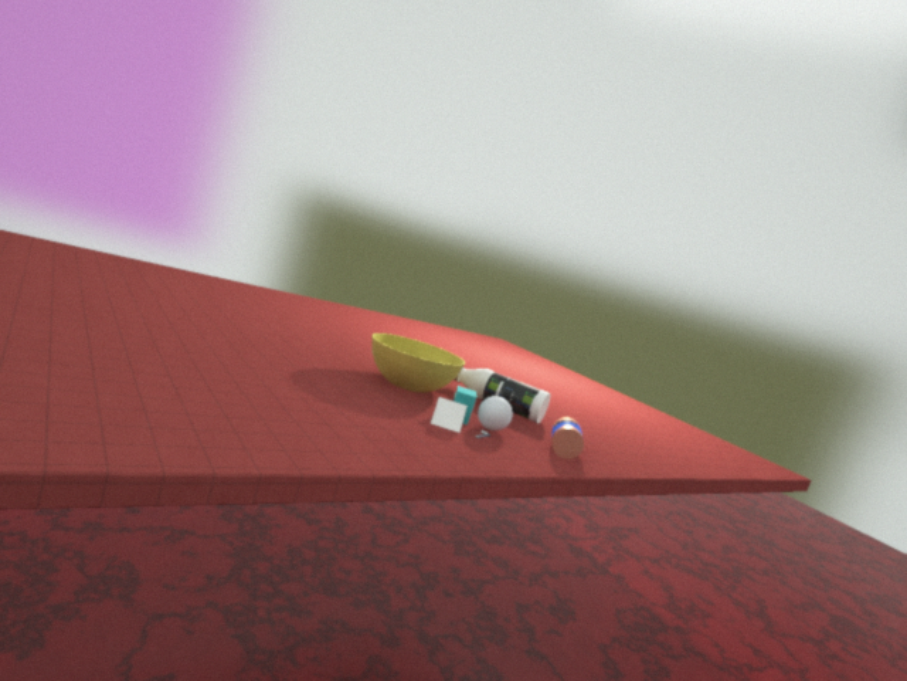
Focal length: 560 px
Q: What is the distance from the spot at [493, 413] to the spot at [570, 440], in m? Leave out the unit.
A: 0.120
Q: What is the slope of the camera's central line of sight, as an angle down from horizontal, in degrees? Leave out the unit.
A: 8
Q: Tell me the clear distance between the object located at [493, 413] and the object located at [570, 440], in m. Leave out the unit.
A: 0.067
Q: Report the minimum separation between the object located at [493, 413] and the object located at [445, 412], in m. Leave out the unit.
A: 0.026
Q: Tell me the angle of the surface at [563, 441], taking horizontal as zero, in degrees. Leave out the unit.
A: 90
